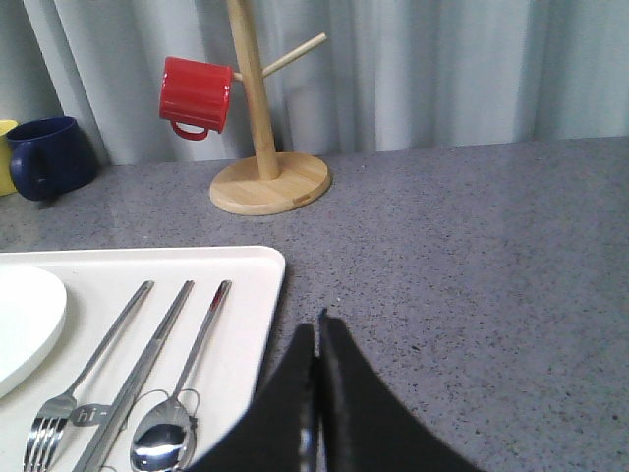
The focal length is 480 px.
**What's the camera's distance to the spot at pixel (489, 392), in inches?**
12.5 in

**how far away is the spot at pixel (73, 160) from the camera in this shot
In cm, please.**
63.5 cm

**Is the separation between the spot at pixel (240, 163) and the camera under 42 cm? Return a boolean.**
False

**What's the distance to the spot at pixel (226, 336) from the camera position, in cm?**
38.4 cm

